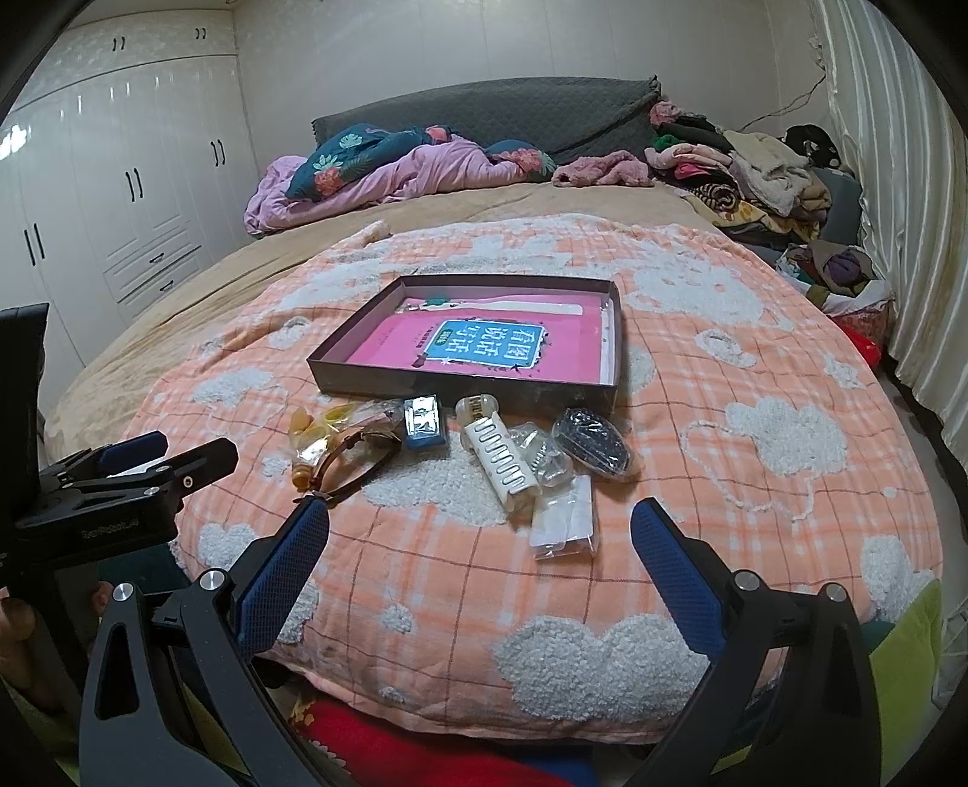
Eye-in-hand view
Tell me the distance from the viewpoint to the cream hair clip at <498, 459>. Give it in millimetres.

252 millimetres

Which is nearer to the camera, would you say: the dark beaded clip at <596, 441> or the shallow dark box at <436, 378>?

the dark beaded clip

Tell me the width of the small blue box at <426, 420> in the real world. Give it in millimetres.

32 millimetres

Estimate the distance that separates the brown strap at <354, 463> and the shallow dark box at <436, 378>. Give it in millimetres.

102 millimetres

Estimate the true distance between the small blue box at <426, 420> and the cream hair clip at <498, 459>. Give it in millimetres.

77 millimetres

